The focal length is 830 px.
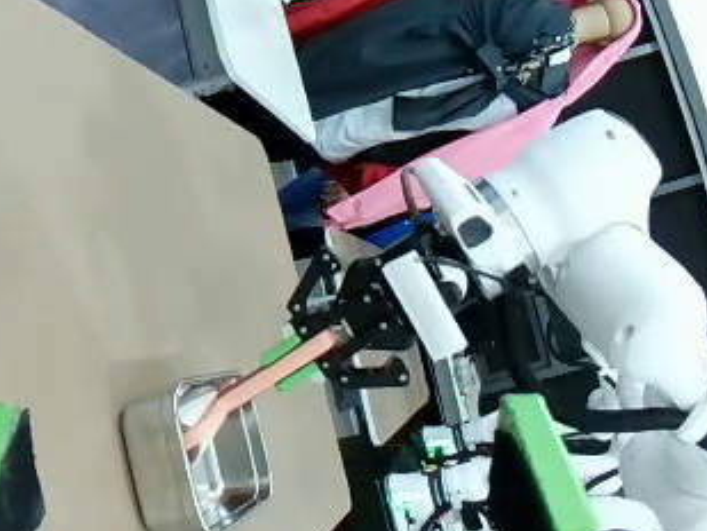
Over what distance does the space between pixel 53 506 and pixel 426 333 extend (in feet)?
0.906

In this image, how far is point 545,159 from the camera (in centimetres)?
63.4

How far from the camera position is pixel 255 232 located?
3.685 ft

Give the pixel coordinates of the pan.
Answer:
(200,458)

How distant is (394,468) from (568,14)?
1263 millimetres

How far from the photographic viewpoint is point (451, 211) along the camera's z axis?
59.5cm

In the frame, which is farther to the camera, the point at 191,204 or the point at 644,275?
the point at 191,204

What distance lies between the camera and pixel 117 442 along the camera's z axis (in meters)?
0.618

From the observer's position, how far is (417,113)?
212.1 cm

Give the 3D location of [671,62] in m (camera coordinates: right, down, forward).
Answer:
(1.934, -1.168, 4.662)

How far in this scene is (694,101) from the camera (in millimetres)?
4593

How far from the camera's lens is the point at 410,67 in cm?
206.5

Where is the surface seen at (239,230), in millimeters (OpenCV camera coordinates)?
(-145, -44, 1051)

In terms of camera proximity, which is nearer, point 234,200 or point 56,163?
point 56,163

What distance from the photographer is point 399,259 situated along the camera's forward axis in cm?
57.2

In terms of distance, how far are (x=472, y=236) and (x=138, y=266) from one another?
1.026 ft

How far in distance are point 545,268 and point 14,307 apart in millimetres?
401

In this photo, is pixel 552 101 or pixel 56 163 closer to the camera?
pixel 56 163
